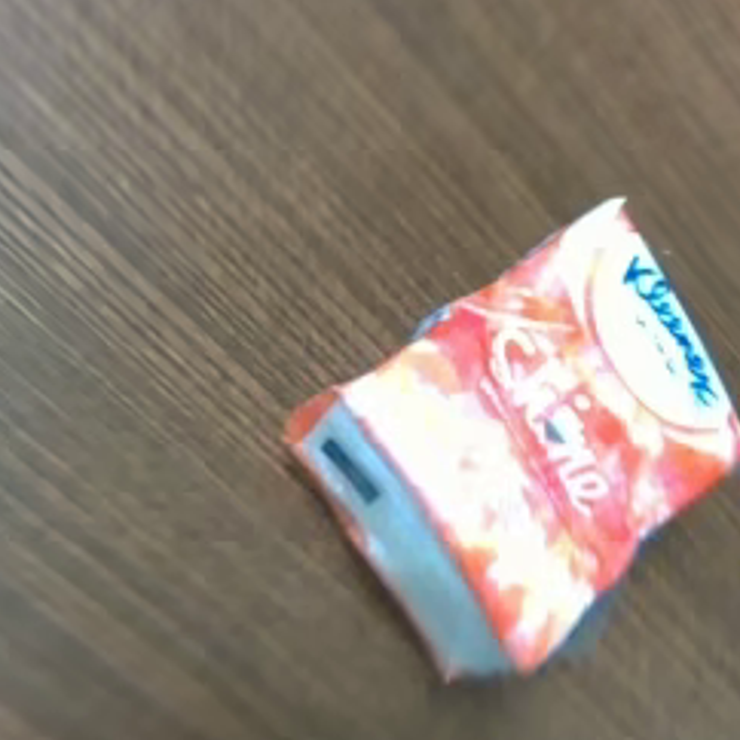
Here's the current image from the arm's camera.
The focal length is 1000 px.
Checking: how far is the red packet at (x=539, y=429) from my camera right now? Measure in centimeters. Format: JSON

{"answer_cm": 16.1}

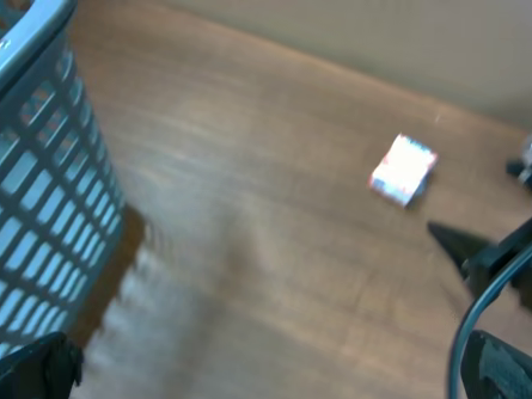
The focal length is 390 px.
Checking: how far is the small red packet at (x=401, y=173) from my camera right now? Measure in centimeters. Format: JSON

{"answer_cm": 45.1}

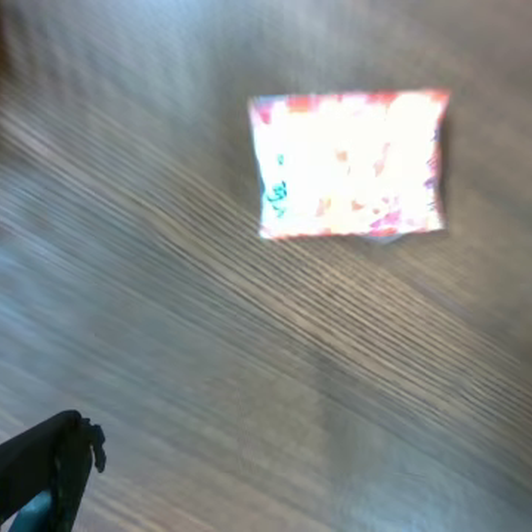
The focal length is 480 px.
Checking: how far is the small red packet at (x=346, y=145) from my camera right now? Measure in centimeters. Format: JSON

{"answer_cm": 20.8}

